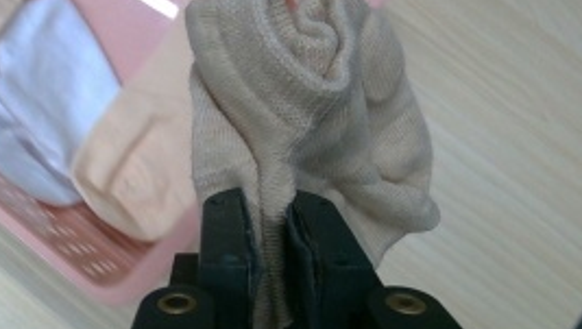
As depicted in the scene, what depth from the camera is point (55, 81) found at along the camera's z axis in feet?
0.878

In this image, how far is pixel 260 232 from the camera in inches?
3.99

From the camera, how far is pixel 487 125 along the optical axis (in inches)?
13.02

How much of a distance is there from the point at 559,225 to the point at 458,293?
3.15 inches

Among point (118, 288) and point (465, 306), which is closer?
point (118, 288)

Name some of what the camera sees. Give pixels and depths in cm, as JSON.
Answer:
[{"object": "beige sock", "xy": [308, 103], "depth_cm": 9.5}]

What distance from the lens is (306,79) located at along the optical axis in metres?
0.093

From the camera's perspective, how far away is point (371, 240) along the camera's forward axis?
0.143 metres

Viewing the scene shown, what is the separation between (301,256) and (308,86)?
3.2 centimetres

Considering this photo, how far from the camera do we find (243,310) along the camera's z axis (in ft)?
0.249

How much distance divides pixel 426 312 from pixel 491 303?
0.879 ft

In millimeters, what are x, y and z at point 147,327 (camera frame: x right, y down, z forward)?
(-20, 22, 62)

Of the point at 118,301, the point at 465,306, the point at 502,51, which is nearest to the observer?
the point at 118,301

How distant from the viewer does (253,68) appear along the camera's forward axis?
0.308ft

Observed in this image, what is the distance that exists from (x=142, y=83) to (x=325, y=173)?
0.185 metres

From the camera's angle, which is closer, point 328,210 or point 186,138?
point 328,210

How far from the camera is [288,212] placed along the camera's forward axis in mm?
96

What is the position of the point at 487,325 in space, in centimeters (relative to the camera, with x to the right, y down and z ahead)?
(12.0, 10.0, 30.5)
